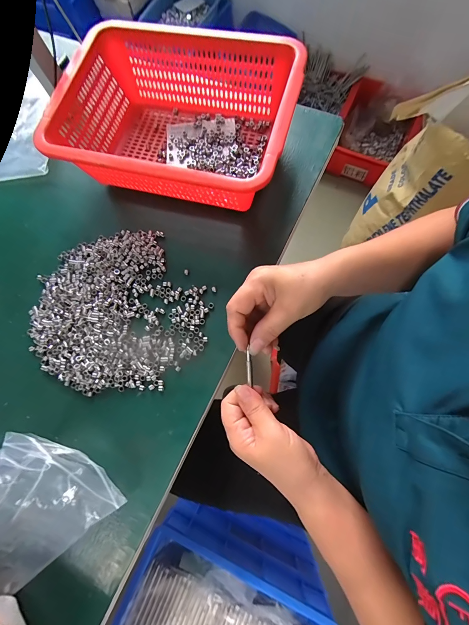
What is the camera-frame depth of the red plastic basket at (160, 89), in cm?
38.9
